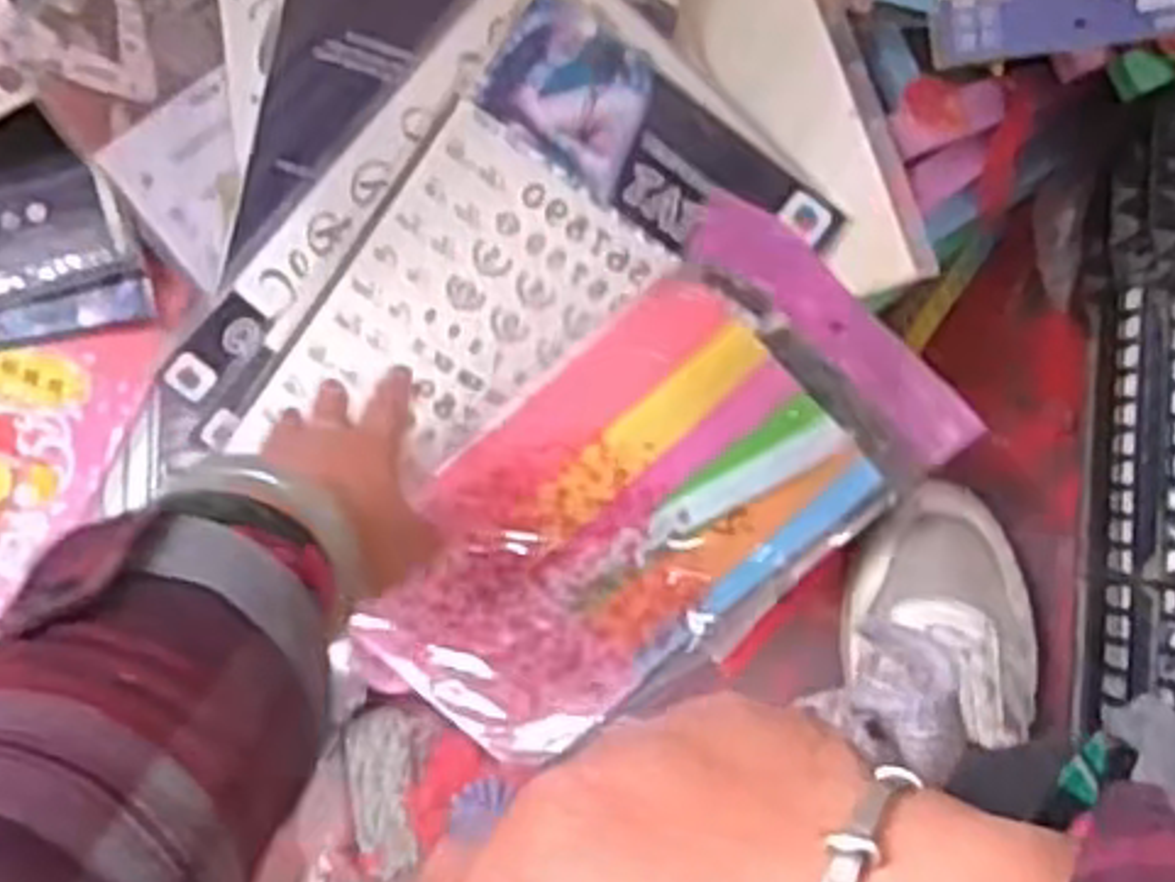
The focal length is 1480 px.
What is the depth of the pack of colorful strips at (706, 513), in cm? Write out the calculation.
Opposite edges: (437, 717), (861, 301)
Physical size: about 27.4 cm
Size in pixels = sqrt((861 - 437)^2 + (717 - 301)^2) = 594 px
Depth = focal length * physical size / size in pixels = 1480 * 27.4 / 594 = 68.3 cm
